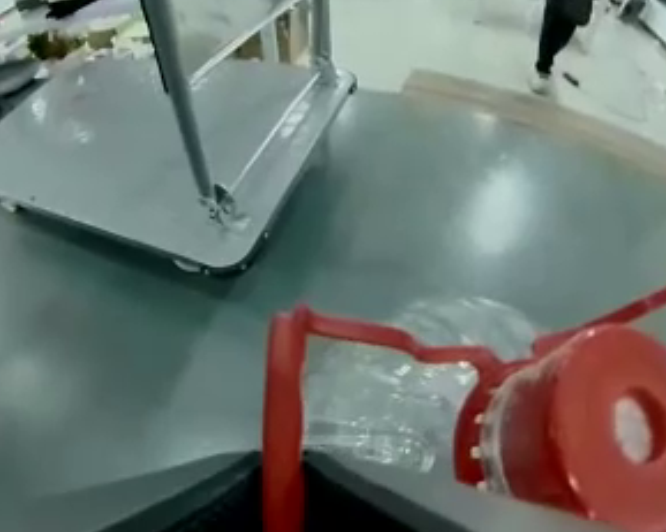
<question>how far behind the surface at (270, 194), depth-wise, is the surface at (540, 268)? Round it.</question>
<answer>approx. 12 centimetres</answer>
<question>Do you think the surface at (399, 1) or the cart @ (164, 169) is closer to the camera?</question>
<answer>the cart @ (164, 169)</answer>
<question>Of the surface at (568, 277) and the surface at (374, 35), which lies nearer to the camera?</question>
<answer>the surface at (568, 277)</answer>
<question>From where this photo was taken, how far away is the surface at (540, 318)? Round it.</question>
<answer>approx. 65 centimetres</answer>
<question>Kindly provide the distance between the cart @ (164, 169) and the surface at (374, 35). Round it.</question>
<answer>approx. 216 centimetres</answer>
<question>How far away does the surface at (77, 65) sit from the point where this was shot? Round it.</question>
<answer>approx. 99 centimetres</answer>
